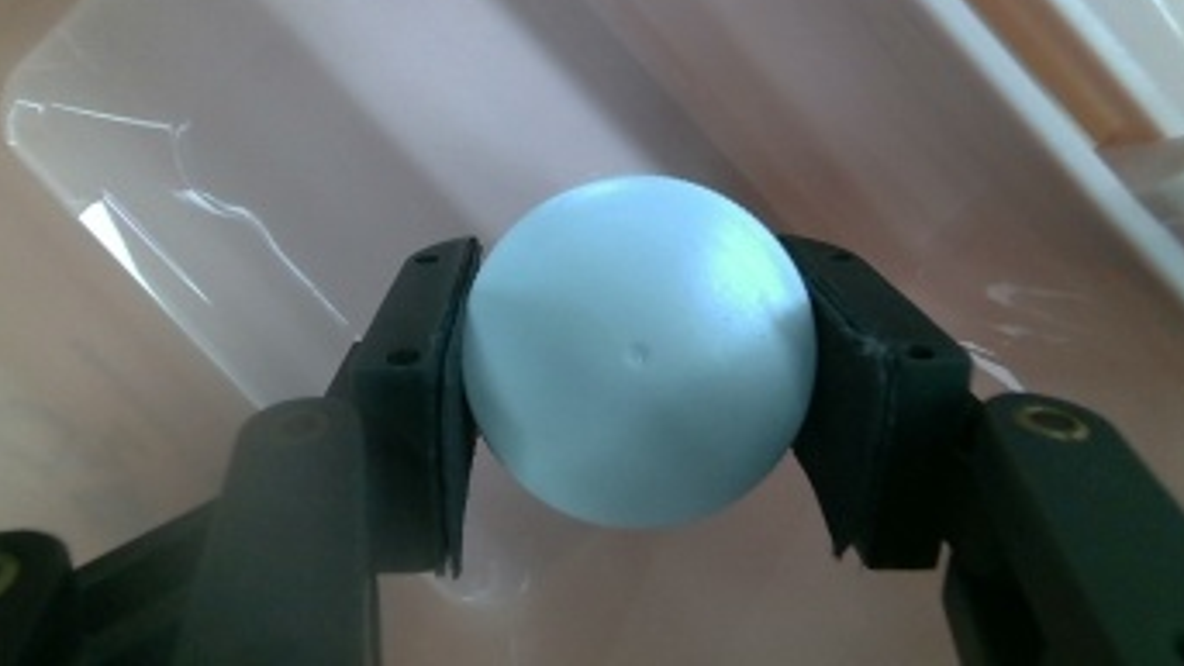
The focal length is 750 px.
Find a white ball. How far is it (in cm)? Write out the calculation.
Location: (636, 322)
Endpoints: (464, 351), (816, 351)
Apparent size = 816 − 464 = 352 px
Actual size ≈ 4.0 cm
Distance from the camera = focal length × actual size / apparent size = 750 × 4.0 / 352 = 8.5 cm
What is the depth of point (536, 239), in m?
0.087
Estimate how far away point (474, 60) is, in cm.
19.9
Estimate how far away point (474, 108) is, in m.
0.200
